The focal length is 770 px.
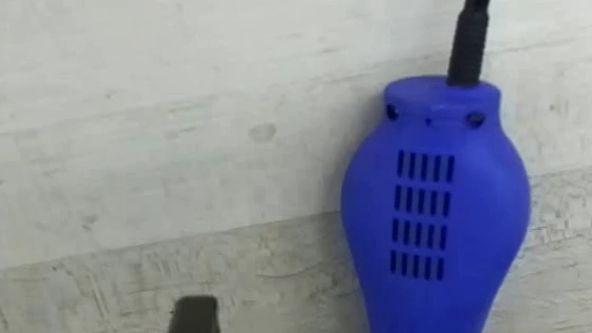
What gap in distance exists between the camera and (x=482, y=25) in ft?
0.693

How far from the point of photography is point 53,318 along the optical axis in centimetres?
27.0

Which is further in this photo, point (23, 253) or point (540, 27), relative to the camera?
point (23, 253)

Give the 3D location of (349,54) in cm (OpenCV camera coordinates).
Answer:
(1.6, -3.4, 24.1)

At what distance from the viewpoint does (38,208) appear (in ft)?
0.839

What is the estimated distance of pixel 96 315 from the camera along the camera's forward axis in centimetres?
27.0

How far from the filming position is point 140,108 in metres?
0.245

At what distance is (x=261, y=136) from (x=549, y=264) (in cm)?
11.0

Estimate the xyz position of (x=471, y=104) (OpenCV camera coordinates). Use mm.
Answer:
(47, -16, 210)

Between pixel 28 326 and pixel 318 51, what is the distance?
141 mm

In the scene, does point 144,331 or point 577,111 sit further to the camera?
point 144,331

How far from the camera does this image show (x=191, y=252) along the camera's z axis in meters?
0.262

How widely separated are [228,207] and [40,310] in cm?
7.9

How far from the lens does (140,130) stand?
0.813 ft

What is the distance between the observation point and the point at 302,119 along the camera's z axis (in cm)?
24.8

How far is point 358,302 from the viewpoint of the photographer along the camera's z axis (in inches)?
10.66

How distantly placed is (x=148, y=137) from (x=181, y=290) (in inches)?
2.23

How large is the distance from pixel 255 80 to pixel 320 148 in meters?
0.030

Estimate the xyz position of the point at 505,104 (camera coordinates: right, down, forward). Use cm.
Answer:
(6.6, -1.9, 24.8)

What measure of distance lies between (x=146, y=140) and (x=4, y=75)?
47mm

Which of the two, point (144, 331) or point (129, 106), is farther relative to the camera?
point (144, 331)
